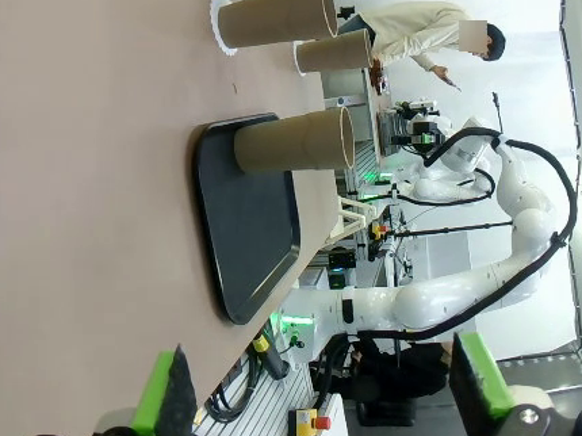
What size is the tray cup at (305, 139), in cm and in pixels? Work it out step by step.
True size ≈ 16.7 cm
Endpoints: (234, 142), (353, 138)
Size in pixels = sqrt((353 - 234)^2 + (142 - 138)^2) = 119 px
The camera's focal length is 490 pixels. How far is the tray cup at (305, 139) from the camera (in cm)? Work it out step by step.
Distance = focal length * true size / size in pixels = 490 * 16.7 / 119 = 68.8 cm
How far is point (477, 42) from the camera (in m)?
2.60
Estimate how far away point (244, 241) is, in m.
0.68
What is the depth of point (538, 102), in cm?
332.2
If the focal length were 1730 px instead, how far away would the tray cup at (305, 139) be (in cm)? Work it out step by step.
Distance = focal length * true size / size in pixels = 1730 * 16.7 / 119 = 242.8 cm
